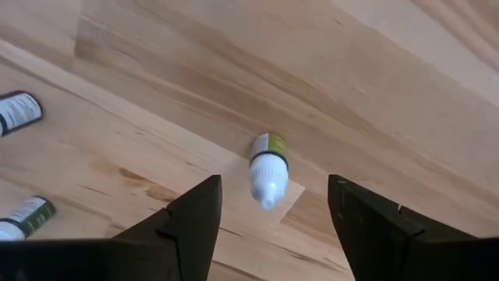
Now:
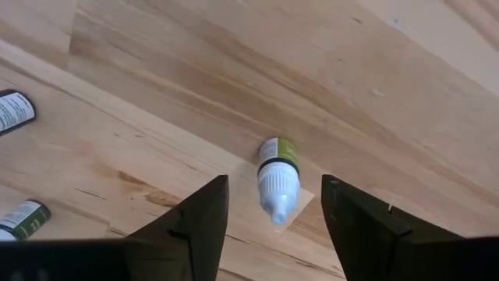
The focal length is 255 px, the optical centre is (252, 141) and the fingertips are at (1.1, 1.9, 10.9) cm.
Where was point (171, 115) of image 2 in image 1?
[169, 114]
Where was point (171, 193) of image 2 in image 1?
[169, 188]
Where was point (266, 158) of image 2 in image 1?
[257, 152]
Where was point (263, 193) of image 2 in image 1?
[254, 184]
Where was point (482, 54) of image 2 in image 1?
[452, 50]
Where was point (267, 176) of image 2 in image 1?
[257, 167]
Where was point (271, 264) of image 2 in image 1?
[266, 257]
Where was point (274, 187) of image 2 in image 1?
[264, 178]
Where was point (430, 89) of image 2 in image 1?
[409, 85]
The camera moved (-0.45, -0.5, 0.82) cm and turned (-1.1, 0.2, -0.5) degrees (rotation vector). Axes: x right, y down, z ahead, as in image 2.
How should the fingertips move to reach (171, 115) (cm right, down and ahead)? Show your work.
In image 1: (169, 114)
Lens distortion: small
Without the rotation = (169, 114) rotated by (1.1, -0.2, 0.5) degrees = (168, 108)
Shift in y = 108 - 115 = -7 px, too small to triangulate
Depth by eye ~ 12.8 cm
Right of the camera = (x - centre x) * depth / focal length = (171 - 252) * 12.8 / 255 = -4.1 cm
Down from the camera = (y - centre y) * depth / focal length = (115 - 141) * 12.8 / 255 = -1.3 cm
From the fingertips = (right, down, depth) - fingertips = (-4.1, -1.3, 12.8) - (1.1, 1.9, 10.9) = (-5.2, -3.2, 1.9) cm
Is that point where the fingertips would close? no
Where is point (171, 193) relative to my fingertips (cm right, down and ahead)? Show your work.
In image 1: (169, 188)
Lens distortion: small
Without the rotation = (169, 188) rotated by (1.1, -0.2, 0.5) degrees = (168, 182)
Shift in y = 182 - 193 = -11 px
Pixels from centre = 182 - 141 = 41 px
Depth = (focal length * move down - pixels from centre * move ahead) / shift = (255 * (-0.5) - 41 * 0.82) / (-11) = (-127.5 - 33.62) / (-11) = -161.12 / (-11) = 14.6 cm
Right of the camera = (x - centre x) * depth / focal length = (171 - 252) * 14.6 / 255 = -4.6 cm
Down from the camera = (y - centre y) * depth / focal length = (193 - 141) * 14.6 / 255 = 3.0 cm
From the fingertips = (right, down, depth) - fingertips = (-4.6, 3.0, 14.6) - (1.1, 1.9, 10.9) = (-5.7, 1.1, 3.7) cm
Is that point where the fingertips would close? no
